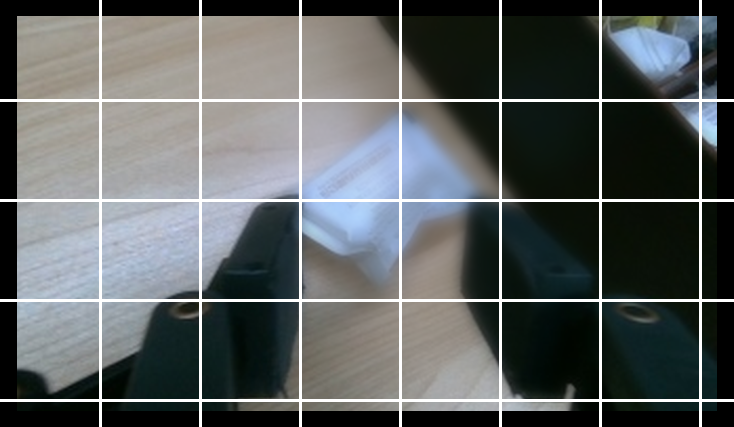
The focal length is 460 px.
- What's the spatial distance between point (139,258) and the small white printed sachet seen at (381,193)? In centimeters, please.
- ~7.4 cm
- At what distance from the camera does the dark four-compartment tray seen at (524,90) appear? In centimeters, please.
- Somewhere near 14.3 cm.
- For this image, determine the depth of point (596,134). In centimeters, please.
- It's about 13.1 cm away.
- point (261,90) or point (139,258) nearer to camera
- Point (139,258) is the nearer one.
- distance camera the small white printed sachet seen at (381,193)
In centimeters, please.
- Close to 14.4 cm.
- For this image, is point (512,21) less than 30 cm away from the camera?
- yes
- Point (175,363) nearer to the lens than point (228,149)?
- yes
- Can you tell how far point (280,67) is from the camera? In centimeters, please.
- Roughly 16.3 cm.
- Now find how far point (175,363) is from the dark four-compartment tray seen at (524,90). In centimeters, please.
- About 12.7 cm apart.
